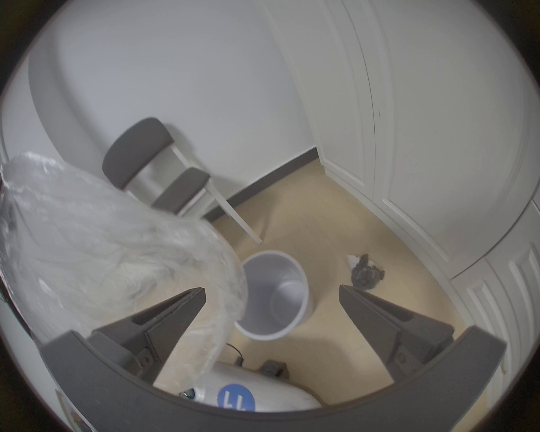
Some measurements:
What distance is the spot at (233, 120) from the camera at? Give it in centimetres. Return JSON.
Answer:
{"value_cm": 70.2}
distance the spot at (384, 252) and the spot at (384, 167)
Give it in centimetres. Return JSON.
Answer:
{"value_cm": 31.5}
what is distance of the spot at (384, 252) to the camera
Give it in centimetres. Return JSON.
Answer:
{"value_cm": 45.5}
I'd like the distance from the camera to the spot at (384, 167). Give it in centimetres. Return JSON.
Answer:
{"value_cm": 35.4}
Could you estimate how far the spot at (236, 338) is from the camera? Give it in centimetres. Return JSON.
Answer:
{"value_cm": 48.4}
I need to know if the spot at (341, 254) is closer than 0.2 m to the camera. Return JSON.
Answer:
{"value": false}
